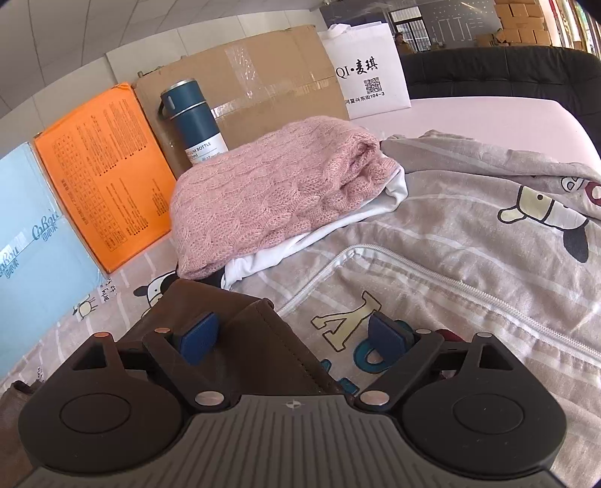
**Answer this for the image: pixel (391, 256) closer to the camera than the dark blue bottle? (yes/no)**
Yes.

**Find a folded pink knit sweater. Give the pixel, then the depth in cm.**
(270, 192), 22.3 cm

